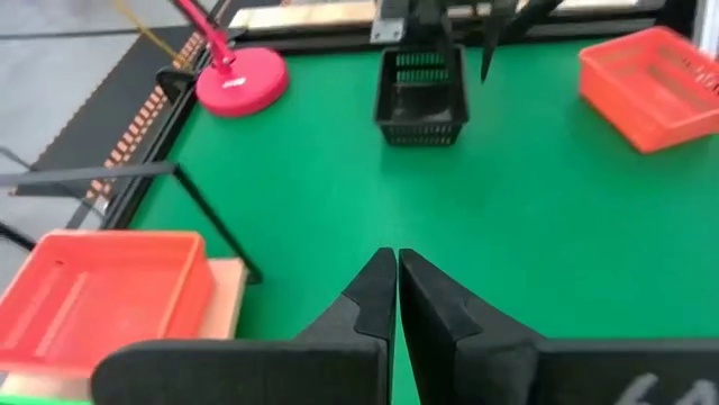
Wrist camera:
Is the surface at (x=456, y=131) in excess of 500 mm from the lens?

No

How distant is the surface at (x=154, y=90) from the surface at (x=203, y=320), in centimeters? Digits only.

223.3

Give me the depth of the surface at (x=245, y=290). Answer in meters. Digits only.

0.383

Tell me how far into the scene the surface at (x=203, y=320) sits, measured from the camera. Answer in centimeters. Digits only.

31.9

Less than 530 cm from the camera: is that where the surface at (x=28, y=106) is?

Yes

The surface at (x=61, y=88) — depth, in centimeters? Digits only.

223.4

